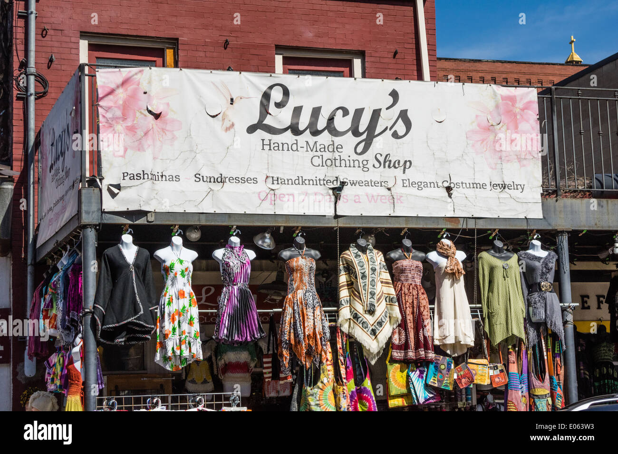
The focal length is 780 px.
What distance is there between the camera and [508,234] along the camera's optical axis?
10.8 meters

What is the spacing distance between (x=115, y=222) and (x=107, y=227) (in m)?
0.80

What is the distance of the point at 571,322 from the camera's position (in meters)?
10.1

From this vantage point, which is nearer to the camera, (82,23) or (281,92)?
(281,92)

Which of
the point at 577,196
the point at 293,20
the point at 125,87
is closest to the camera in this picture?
the point at 125,87

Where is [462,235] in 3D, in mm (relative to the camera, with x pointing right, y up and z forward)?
(2081, -113, 10570)

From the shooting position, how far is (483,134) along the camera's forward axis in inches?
401

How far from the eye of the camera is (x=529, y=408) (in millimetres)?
9906

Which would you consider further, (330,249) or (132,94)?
(330,249)

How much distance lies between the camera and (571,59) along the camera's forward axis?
3894 centimetres

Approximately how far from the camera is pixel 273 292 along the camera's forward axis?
36.6ft

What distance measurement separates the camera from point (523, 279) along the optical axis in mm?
10078

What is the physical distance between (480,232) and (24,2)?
777 centimetres

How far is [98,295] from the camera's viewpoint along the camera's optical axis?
340 inches

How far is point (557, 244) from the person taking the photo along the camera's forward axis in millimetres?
10297

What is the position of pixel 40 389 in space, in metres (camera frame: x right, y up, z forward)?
(-3.89, -2.35, 11.29)

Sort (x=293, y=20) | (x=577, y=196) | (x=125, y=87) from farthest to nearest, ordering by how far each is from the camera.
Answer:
(x=293, y=20) > (x=577, y=196) > (x=125, y=87)

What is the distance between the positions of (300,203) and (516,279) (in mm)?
2941

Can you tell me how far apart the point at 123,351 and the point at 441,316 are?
477 cm

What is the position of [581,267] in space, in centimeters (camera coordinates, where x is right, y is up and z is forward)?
(468, -69, 1338)

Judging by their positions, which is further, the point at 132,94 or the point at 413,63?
the point at 413,63

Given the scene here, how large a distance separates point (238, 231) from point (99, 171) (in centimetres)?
177

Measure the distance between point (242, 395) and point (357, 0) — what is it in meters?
7.20
